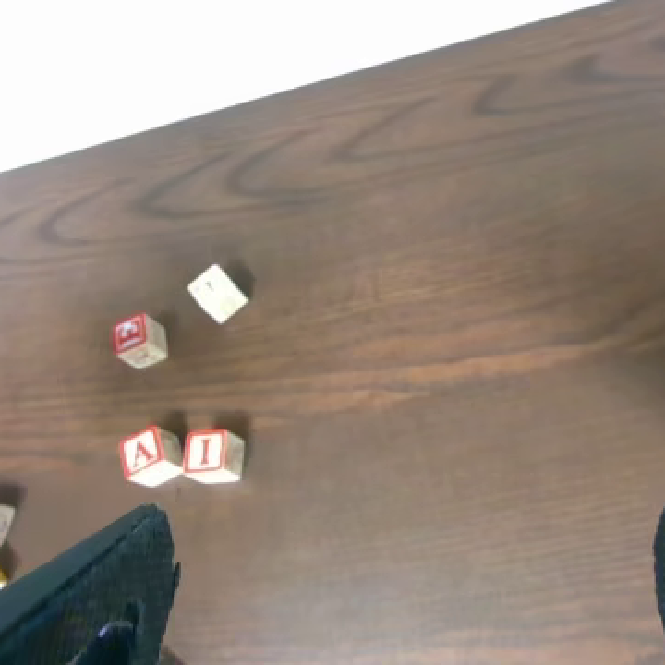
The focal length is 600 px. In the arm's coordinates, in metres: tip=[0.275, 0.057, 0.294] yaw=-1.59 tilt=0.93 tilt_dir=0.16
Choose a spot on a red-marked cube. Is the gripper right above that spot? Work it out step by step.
Red-marked cube: pixel (139, 333)
Where the gripper would land: (525, 615)
Offset right in the picture ≈ -0.282 m
Offset up in the picture ≈ 0.202 m
Picture right, in the arm's axes = (cos(yaw), sin(yaw)) = (cos(-1.59), sin(-1.59)) = (-0.019, -1.000)
Picture up, in the arm's axes = (-sin(yaw), cos(yaw)) = (1.000, -0.019)
Move = offset right · picture right + offset up · picture up = -0.282 · (-0.019, -1.000) + 0.202 · (1.000, -0.019) = (0.207, 0.278) m
New position = tip + move = (0.275, 0.057) + (0.207, 0.278) = (0.482, 0.335) m
Length of the move = √(0.207² + 0.278²) = 0.347 m
Lined up (within 0.02 m)? 0.347 ≥ 0.02, so no
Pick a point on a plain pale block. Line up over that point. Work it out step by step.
Plain pale block: pixel (220, 298)
Where the gripper would land: (525, 615)
Offset right in the picture ≈ -0.216 m
Offset up in the picture ≈ 0.227 m
Picture right, in the arm's axes = (cos(yaw), sin(yaw)) = (cos(-1.59), sin(-1.59)) = (-0.019, -1.000)
Picture up, in the arm's axes = (-sin(yaw), cos(yaw)) = (1.000, -0.019)
Move = offset right · picture right + offset up · picture up = -0.216 · (-0.019, -1.000) + 0.227 · (1.000, -0.019) = (0.231, 0.212) m
New position = tip + move = (0.275, 0.057) + (0.231, 0.212) = (0.506, 0.269) m
Length of the move = √(0.231² + 0.212²) = 0.314 m
Already lined up (within 0.02 m)? 0.314 ≥ 0.02, so no
